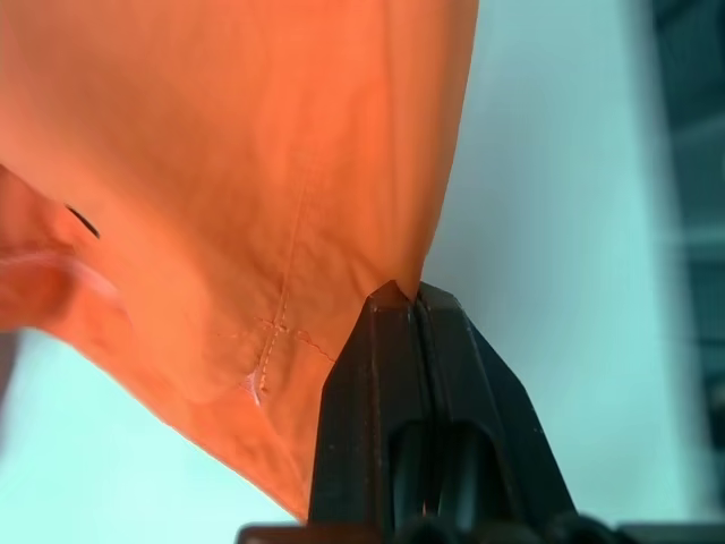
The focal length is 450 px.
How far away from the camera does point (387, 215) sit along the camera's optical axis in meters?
0.095

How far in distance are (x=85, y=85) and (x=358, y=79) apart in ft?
0.231

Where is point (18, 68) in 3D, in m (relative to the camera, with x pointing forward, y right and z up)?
(0.106, -0.083, 0.049)

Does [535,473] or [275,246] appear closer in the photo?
[535,473]

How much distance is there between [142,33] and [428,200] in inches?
3.32

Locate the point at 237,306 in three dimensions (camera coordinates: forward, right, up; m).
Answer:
(0.106, -0.030, -0.008)

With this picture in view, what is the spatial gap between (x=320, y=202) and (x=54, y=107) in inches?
2.80

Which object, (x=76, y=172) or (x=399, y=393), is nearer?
(x=399, y=393)

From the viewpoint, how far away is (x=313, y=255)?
10.5 centimetres

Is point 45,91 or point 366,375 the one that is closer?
point 366,375

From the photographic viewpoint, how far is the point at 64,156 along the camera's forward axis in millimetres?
112

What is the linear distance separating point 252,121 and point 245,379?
0.062 m

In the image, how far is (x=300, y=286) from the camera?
4.20 inches

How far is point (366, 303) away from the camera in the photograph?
83 millimetres

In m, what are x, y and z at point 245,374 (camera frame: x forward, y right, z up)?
(0.110, -0.030, -0.025)

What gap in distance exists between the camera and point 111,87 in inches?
4.38

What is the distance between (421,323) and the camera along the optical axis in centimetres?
7.6

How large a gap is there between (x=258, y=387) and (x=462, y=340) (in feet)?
0.197

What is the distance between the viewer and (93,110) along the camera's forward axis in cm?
11.1

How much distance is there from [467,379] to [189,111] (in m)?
0.091

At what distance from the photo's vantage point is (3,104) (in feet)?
0.344
